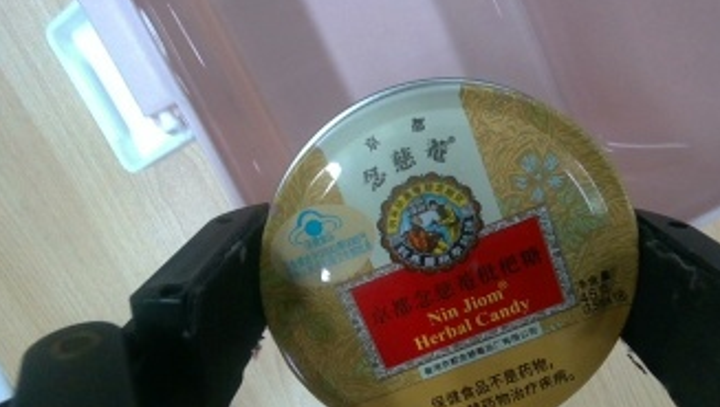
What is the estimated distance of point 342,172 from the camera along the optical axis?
0.078 meters

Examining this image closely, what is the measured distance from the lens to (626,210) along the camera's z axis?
0.258 feet

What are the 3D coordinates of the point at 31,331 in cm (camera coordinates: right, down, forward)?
(-16.6, 6.5, 25.2)

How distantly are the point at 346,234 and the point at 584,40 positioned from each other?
0.183 m

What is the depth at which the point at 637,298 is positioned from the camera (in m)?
0.083

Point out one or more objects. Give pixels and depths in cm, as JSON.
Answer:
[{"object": "round candy tin", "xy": [450, 260], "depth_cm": 7.9}]

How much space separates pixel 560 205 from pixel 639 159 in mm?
137

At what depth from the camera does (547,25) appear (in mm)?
232

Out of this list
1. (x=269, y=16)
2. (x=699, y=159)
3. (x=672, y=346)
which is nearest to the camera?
(x=672, y=346)

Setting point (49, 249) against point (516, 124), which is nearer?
point (516, 124)

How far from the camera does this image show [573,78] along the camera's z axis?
231mm

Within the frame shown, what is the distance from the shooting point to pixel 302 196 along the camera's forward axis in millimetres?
80

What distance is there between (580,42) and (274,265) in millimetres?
194

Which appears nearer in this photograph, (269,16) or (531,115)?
(531,115)

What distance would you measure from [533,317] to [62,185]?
242 millimetres

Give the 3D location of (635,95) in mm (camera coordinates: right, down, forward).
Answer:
(112, -44, 187)

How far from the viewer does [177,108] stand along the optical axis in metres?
0.119

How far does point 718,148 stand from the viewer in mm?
148
